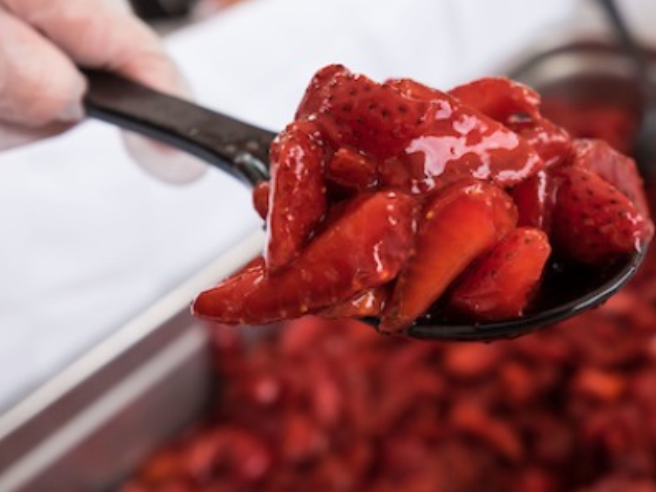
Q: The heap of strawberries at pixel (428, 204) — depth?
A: Approximately 20.8 centimetres.
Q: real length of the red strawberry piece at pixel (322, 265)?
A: Approximately 4.1 centimetres.
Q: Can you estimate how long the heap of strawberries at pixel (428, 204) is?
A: Approximately 8.3 centimetres.
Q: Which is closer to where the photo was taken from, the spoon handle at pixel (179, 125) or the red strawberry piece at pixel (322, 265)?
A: The red strawberry piece.
